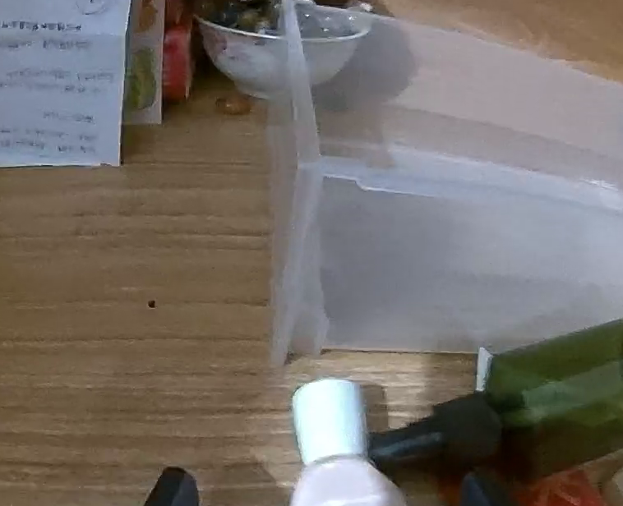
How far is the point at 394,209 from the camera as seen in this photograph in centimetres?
12.2

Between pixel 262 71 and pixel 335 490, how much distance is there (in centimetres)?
23.2

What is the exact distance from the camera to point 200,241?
205 mm

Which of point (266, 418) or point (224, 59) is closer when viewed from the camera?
point (266, 418)

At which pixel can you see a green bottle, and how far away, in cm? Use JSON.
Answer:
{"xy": [584, 388], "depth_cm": 12.0}

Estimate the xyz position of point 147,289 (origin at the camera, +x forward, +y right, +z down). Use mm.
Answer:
(181, -61, 12)

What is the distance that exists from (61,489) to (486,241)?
0.140 meters

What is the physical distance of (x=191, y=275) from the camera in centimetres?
19.0

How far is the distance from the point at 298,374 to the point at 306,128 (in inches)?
3.19

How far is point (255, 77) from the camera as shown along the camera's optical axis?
0.928ft

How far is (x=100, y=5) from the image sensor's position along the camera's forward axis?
18.5 centimetres

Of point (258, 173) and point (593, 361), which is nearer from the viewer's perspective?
point (593, 361)

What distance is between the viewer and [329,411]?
0.132m

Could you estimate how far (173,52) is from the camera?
252 millimetres

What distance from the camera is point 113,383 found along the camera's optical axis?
0.490 ft

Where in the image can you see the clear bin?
(535,246)

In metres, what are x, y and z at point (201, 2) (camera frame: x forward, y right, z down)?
(0.262, -0.062, -0.147)

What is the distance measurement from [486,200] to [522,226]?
16mm
